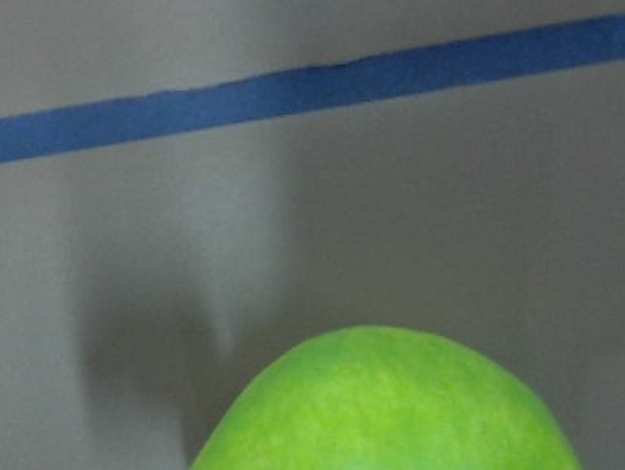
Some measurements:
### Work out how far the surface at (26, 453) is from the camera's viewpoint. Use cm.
17.6 cm

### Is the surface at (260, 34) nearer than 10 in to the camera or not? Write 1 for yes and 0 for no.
1

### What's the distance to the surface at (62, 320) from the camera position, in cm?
17.3 cm

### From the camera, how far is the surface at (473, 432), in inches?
4.9 in

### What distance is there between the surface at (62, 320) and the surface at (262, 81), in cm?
7.1 cm

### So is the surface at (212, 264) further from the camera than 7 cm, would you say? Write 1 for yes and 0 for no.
1

